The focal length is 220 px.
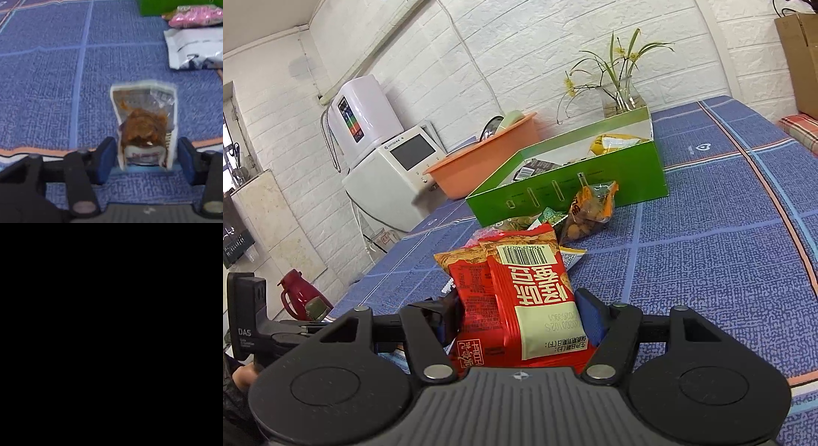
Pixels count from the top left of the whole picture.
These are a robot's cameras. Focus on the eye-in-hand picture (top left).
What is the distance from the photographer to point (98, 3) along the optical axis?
36.0cm

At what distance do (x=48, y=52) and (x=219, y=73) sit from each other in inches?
8.26

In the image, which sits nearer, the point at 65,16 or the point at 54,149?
the point at 54,149

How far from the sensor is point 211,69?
231 mm

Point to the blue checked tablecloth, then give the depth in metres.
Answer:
[24, 68], 0.253 metres

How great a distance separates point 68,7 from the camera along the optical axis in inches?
14.00

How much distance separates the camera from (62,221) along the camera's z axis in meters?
0.059

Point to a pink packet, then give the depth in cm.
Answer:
[200, 16], 23.7 cm

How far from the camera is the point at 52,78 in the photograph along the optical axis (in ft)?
0.782

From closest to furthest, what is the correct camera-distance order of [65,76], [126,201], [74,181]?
[74,181]
[126,201]
[65,76]

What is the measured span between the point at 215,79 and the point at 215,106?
39mm

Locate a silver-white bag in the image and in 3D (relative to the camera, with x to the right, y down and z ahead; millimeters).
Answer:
(210, 49), at (106, -67, 217)

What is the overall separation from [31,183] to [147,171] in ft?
0.347

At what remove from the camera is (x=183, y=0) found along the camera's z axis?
0.960 feet

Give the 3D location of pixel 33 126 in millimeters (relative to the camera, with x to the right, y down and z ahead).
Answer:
(-73, 15, 198)

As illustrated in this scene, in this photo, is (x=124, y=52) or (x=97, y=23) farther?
(x=97, y=23)

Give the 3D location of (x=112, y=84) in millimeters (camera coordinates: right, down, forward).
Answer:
(1, -28, 225)

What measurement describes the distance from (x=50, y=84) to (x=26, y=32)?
13.7 cm

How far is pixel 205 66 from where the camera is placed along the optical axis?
22.7cm

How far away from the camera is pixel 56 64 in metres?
0.253
